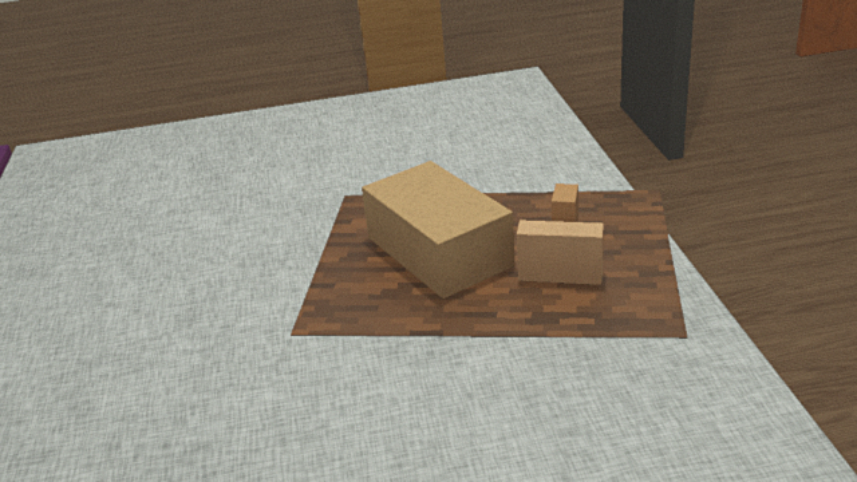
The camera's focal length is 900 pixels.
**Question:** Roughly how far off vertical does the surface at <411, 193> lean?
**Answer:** 90°

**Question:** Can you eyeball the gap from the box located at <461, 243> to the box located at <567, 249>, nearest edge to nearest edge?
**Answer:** 0.7 cm

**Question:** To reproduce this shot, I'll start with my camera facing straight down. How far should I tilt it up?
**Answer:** 58°

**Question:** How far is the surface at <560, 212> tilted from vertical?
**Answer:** 0°

